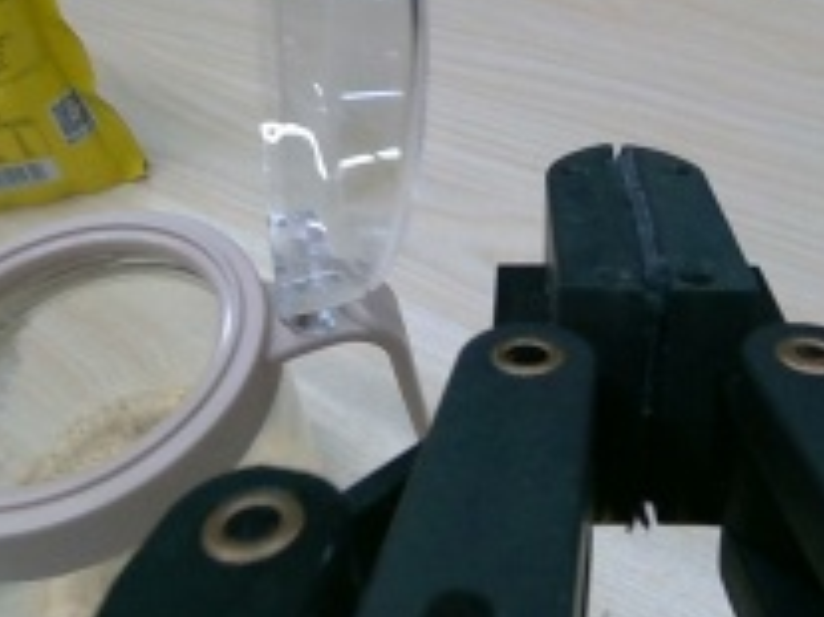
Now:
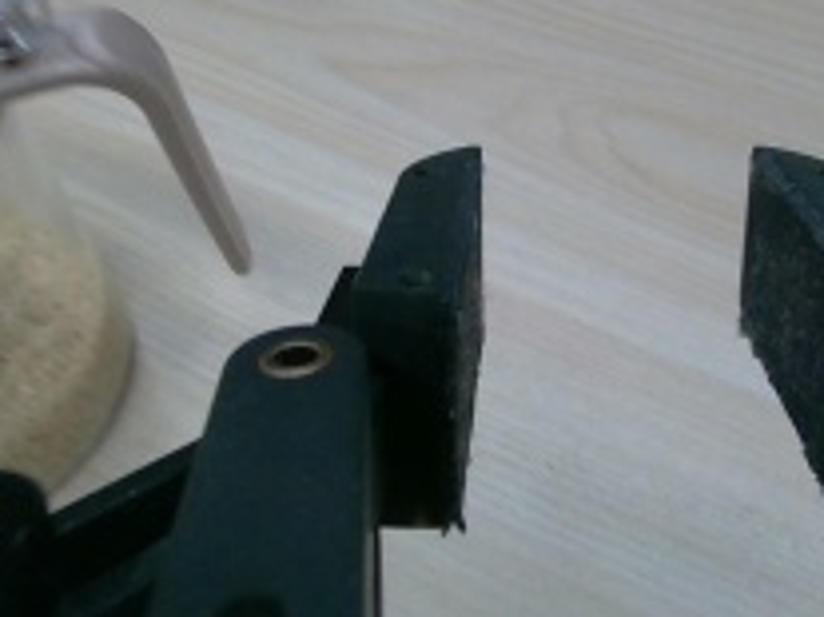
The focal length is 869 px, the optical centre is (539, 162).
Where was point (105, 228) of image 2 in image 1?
[302, 409]
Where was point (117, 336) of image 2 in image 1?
hidden
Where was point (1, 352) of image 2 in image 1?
hidden
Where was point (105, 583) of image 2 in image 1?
on the gripper
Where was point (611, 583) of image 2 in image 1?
out of view
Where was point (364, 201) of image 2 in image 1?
hidden
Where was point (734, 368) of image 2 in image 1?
out of view
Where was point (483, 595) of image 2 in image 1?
out of view
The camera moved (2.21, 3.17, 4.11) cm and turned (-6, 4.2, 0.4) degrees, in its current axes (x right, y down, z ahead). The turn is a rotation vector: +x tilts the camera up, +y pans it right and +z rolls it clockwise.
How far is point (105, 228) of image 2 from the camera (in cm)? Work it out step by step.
In image 1: (302, 409)
Lens distortion: small
Corrected for the turn = (302, 409) rotated by (6, -4.2, -0.4) degrees = (240, 319)
Disparity in x = 240 - 105 = 135 px
Pixels from centre = 240 - 539 = -299 px
Depth = (focal length × move right - pixels from centre × move ahead) / disparity = (869 × 2.21 - (-299) × 4.11) / 135 = (1920.49 - (-1228.89)) / 135 = 3149.38 / 135 = 23.3 cm
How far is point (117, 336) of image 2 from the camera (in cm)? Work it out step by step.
In image 1: hidden, so can't triangulate
Depth by eye ≈ 19.5 cm
